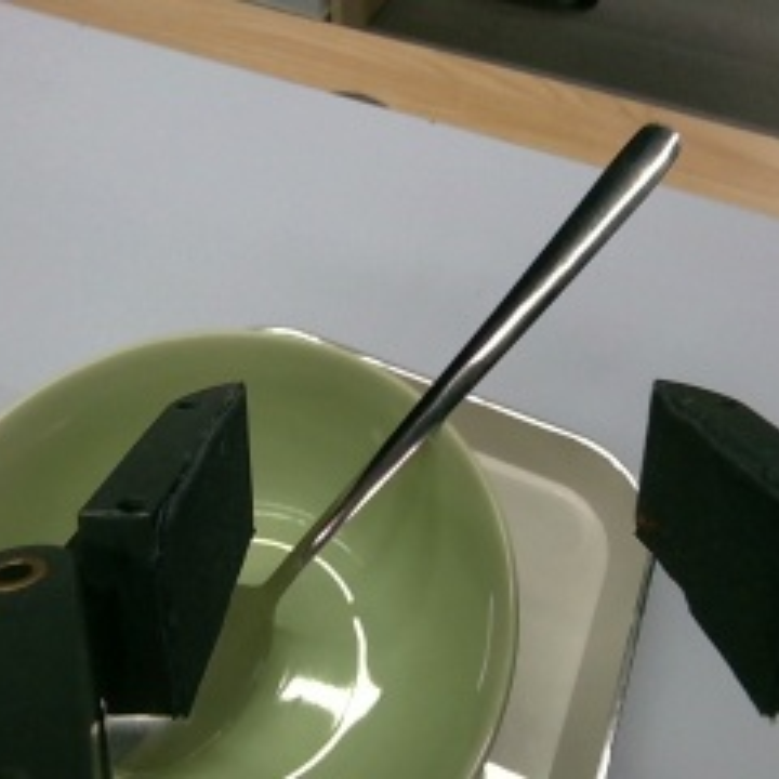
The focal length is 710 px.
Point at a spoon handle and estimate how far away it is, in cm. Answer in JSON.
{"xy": [641, 167], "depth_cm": 12.4}
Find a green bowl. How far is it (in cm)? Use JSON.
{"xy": [387, 673], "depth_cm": 17.1}
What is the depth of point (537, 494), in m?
0.22
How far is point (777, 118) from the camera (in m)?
1.41
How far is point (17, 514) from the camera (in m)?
0.15
